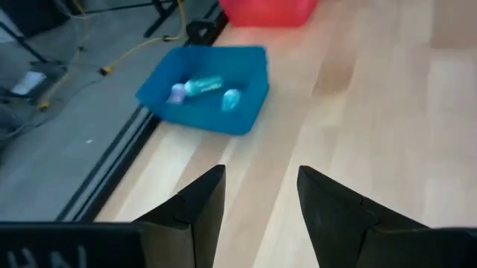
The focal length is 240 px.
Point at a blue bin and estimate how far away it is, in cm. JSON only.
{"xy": [191, 62], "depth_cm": 43.6}
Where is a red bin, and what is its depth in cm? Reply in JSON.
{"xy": [258, 13], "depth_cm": 48.8}
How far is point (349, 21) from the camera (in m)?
0.435
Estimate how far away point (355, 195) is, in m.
0.076
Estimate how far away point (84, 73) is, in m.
2.701
